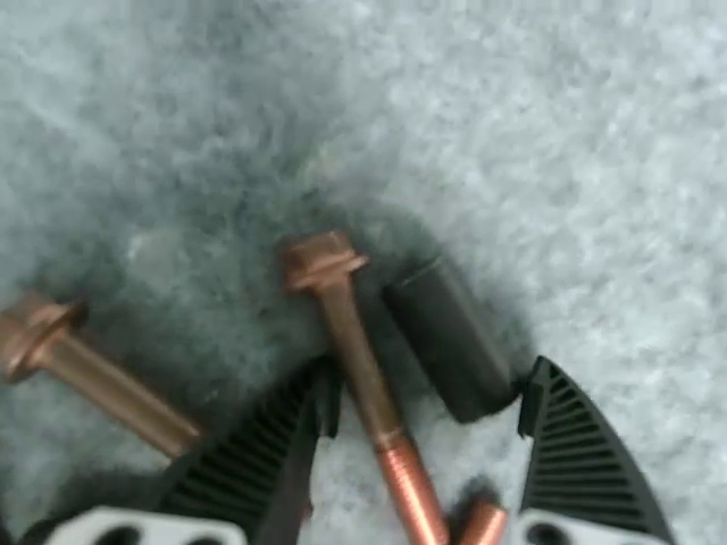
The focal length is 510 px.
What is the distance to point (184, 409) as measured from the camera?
11.1 centimetres

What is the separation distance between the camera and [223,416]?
0.373ft

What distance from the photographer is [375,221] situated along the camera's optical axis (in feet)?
0.390

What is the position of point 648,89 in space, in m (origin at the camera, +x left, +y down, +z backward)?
(-0.068, -0.046, -0.129)

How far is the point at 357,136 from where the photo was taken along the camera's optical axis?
0.119m

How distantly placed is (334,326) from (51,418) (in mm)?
63

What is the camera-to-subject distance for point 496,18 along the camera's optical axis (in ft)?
0.412

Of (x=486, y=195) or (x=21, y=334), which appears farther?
(x=486, y=195)

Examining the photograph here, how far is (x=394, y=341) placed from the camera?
0.118 meters

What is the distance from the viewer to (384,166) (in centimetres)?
12.0

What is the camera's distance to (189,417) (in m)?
0.107

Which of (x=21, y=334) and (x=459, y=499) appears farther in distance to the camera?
(x=459, y=499)

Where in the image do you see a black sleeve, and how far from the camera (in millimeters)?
(449, 334), 107 millimeters

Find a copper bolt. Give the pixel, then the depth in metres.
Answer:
(353, 342), 0.108 metres

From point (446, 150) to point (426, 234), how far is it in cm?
2.1

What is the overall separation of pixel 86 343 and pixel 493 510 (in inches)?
3.65

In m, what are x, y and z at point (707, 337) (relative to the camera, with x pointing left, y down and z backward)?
(-0.081, 0.016, -0.127)

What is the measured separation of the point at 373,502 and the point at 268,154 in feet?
0.269

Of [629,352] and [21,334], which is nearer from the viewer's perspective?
[21,334]
